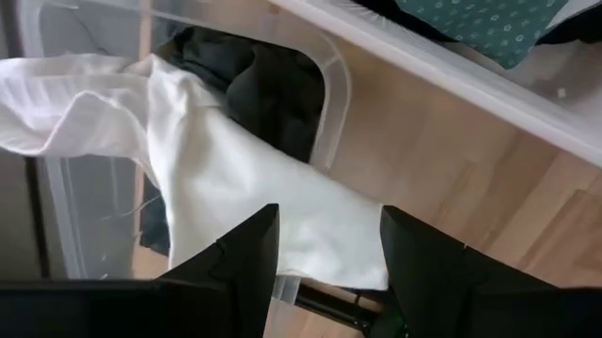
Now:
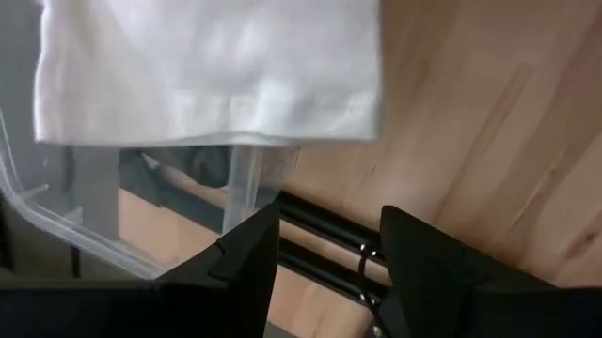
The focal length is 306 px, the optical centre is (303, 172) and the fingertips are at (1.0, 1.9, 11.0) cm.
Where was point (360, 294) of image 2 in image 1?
[354, 321]
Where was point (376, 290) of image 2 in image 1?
[367, 316]
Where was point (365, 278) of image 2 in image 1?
[359, 307]
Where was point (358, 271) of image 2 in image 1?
[353, 303]
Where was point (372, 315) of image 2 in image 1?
[363, 335]
